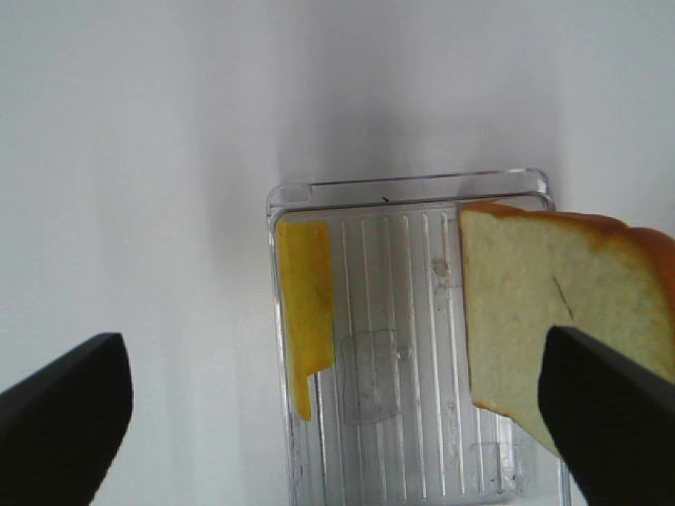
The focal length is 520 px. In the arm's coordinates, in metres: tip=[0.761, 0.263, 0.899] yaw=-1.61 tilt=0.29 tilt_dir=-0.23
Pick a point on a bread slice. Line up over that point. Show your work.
Bread slice: at (542, 269)
Where the gripper would land: (312, 268)
Error right in the image ≈ 0.094 m
Error up in the image ≈ 0.010 m
Image right, in the arm's axes = (cos(yaw), sin(yaw)) = (cos(-1.61), sin(-1.61)) = (-0.039, -0.999)
Image up, in the arm's axes = (-sin(yaw), cos(yaw)) = (0.999, -0.039)
Move = error right × image right + error up × image up = 0.094 × (-0.039, -0.999) + 0.010 × (0.999, -0.039) = (0.006, -0.094) m
Goal = tip + move = (0.761, 0.263) + (0.006, -0.094) = (0.767, 0.169) m
Distance to move = √(0.006² + (-0.094)²) = 0.094 m
Already lined up (within 0.02 m)? 0.094 ≥ 0.02, so no
